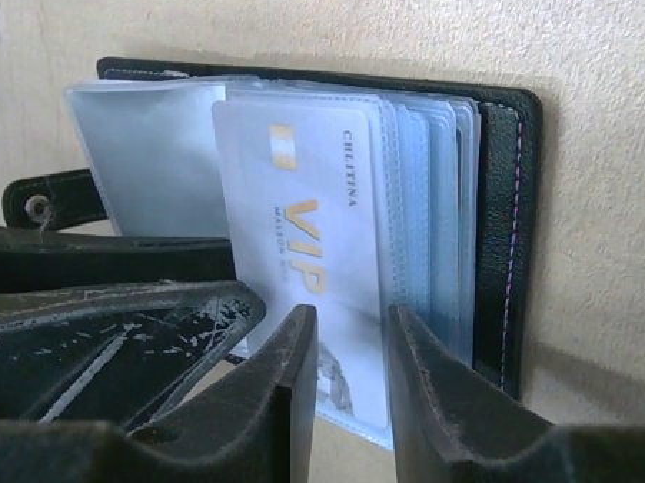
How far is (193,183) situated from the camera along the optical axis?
193mm

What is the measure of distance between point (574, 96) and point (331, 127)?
50 millimetres

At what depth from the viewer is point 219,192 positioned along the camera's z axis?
18.9cm

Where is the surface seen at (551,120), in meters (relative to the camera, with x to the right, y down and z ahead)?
(0.045, -0.024, 0.121)

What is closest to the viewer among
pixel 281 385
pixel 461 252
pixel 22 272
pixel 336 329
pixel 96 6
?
pixel 281 385

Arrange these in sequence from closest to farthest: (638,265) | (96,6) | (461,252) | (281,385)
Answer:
1. (281,385)
2. (638,265)
3. (461,252)
4. (96,6)

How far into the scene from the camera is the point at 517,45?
0.398ft

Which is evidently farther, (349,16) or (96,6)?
(96,6)

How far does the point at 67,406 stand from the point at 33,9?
16.8cm

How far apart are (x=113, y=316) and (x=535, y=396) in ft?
0.35

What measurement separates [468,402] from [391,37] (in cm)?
8.9

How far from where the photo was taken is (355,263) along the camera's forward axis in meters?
0.15

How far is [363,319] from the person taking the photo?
0.499 feet

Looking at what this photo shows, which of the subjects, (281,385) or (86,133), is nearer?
(281,385)

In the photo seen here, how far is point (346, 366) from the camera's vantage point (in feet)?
0.54

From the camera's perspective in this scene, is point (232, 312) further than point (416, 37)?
Yes

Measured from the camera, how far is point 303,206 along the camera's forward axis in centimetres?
15.1

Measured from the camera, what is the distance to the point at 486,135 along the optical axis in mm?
128

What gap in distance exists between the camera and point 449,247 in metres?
0.14

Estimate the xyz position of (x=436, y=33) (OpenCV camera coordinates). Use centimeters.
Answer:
(2.5, -4.5, 13.3)

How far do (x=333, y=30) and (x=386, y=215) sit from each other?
5.0 cm

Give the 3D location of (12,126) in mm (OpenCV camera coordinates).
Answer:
(-146, -54, 303)

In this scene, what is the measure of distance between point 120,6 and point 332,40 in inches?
3.71
